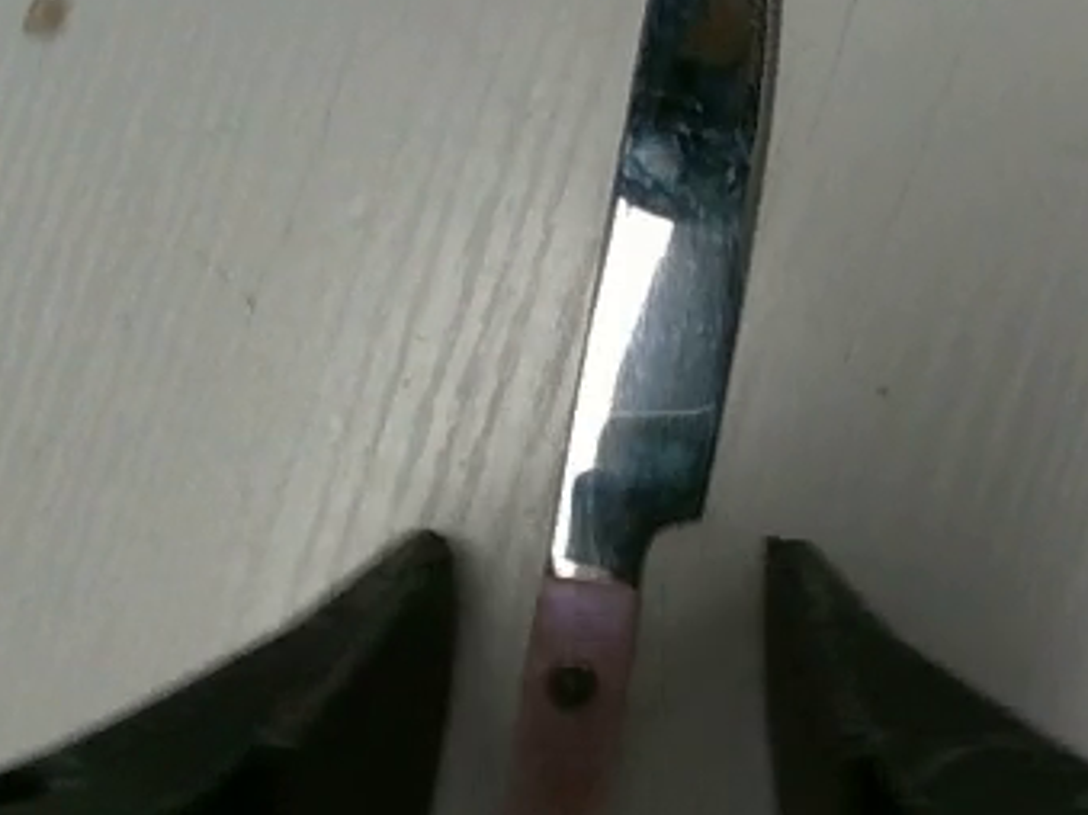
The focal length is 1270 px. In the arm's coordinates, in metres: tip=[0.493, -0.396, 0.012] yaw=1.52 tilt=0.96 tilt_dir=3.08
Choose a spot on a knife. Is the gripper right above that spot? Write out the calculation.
Knife: at (682, 226)
Spot straight below the gripper: (607, 564)
Gap right in the image ≈ 0.009 m
Gap up in the image ≈ 0.041 m
Image right, in the arm's axes = (cos(yaw), sin(yaw)) = (cos(1.52), sin(1.52)) = (0.051, 0.999)
Image up, in the arm's axes = (-sin(yaw), cos(yaw)) = (-0.999, 0.051)
Move = gap right × image right + gap up × image up = 0.009 × (0.051, 0.999) + 0.041 × (-0.999, 0.051) = (-0.041, 0.011) m
Goal = tip + move = (0.493, -0.396) + (-0.041, 0.011) = (0.452, -0.385) m
Distance to move = √((-0.041)² + 0.011²) = 0.042 m
Lined up (within 0.02 m)? 0.042 ≥ 0.02, so no
